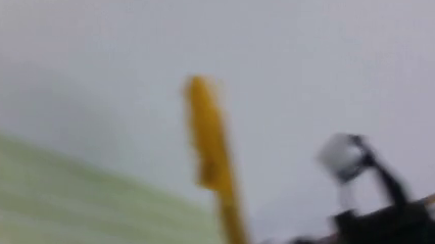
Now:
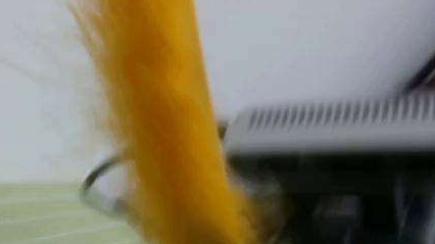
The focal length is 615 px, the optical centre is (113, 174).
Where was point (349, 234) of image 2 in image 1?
moved
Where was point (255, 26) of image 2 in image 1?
[404, 143]
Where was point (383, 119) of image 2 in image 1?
moved
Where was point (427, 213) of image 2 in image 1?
moved
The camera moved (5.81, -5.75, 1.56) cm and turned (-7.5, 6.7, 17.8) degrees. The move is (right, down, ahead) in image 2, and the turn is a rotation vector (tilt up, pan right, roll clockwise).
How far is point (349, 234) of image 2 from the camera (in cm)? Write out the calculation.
Same point in image 1: it moved, so can't triangulate
Estimated depth: about 22.9 cm
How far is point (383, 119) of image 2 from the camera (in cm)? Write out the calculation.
Same point in image 1: it moved, so can't triangulate
Estimated depth: about 20.1 cm
